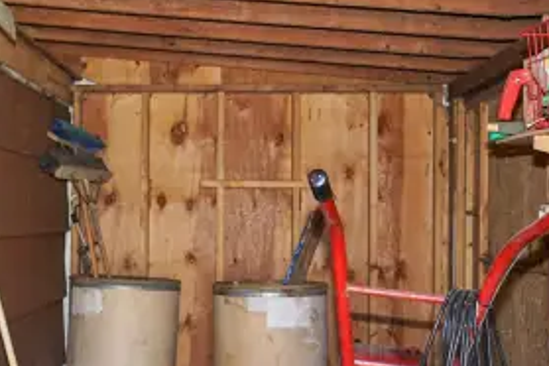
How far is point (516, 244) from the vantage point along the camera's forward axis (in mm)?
2138

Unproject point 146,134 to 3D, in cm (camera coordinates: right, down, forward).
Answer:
(-73, -27, 420)

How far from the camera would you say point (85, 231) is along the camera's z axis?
161 inches

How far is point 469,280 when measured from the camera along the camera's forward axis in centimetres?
407

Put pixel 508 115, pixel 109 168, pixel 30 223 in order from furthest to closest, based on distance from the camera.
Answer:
pixel 109 168 → pixel 30 223 → pixel 508 115

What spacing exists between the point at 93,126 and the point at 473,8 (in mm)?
2247

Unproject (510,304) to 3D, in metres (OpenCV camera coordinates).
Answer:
(1.09, 0.57, 3.61)

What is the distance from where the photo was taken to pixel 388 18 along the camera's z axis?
3.12 metres

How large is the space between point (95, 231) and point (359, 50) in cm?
172

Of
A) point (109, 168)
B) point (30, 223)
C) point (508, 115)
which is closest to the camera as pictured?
point (508, 115)

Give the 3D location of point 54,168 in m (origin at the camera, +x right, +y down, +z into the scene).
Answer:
(-1.06, -0.07, 3.52)

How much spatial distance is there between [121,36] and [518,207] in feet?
6.64

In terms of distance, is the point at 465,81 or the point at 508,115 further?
the point at 465,81

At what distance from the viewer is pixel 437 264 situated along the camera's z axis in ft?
13.9

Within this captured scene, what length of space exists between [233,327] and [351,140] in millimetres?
1331

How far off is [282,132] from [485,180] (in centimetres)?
111

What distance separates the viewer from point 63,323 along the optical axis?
13.1 feet

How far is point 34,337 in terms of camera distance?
3403 millimetres

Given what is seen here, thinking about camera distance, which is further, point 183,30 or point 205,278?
point 205,278

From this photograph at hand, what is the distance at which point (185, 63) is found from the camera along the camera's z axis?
165 inches

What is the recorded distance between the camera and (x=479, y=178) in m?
3.89

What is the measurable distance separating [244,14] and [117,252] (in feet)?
5.63

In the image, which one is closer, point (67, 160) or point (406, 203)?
point (67, 160)
